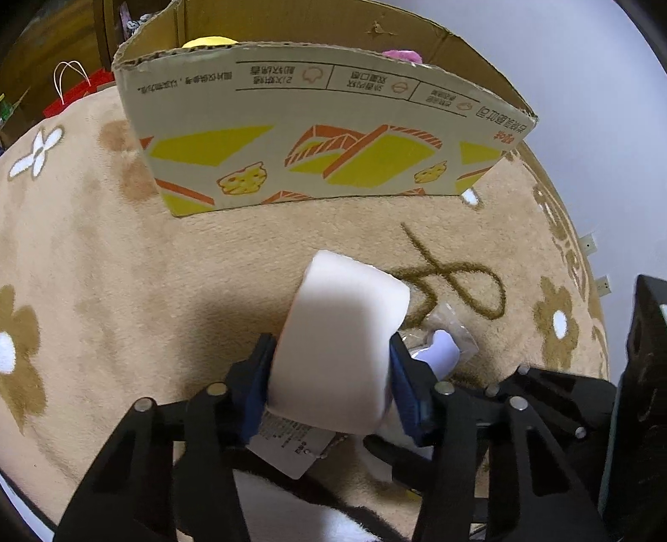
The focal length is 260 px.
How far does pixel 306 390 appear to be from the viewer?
0.088 metres

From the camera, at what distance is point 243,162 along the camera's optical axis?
11.6 cm

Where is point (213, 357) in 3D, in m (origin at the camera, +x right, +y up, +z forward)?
(-0.064, -0.046, 0.123)

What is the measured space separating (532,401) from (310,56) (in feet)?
0.601

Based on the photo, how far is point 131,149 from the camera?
0.143 metres

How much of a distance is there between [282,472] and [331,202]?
0.171 m

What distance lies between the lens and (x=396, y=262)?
0.172 m

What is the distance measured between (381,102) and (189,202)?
11.6cm

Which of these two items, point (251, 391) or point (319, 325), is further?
point (319, 325)

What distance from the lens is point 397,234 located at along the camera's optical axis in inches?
7.08

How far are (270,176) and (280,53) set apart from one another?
7.5 centimetres

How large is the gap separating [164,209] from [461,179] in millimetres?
220

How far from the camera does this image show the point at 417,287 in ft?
0.558

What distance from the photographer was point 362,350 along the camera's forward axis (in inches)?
3.92

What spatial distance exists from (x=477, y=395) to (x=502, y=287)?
0.391ft

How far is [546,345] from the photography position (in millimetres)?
195

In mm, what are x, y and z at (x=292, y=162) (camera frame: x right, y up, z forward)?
(-21, 57, 127)

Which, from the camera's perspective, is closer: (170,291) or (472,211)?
(170,291)

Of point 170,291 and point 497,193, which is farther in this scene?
point 497,193

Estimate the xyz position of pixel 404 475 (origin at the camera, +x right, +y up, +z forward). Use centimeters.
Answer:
(3.2, -9.1, 8.7)

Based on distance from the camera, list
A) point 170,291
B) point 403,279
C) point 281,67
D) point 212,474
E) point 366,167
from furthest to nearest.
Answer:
point 403,279, point 366,167, point 170,291, point 281,67, point 212,474

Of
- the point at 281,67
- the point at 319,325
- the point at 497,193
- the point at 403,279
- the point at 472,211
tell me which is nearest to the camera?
the point at 281,67

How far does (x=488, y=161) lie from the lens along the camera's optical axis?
16.2cm
